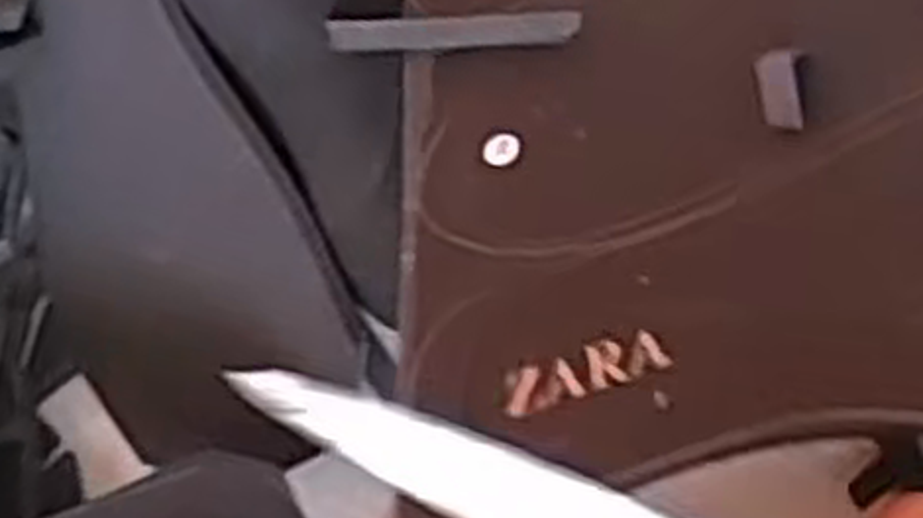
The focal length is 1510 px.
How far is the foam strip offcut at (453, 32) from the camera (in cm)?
48.3
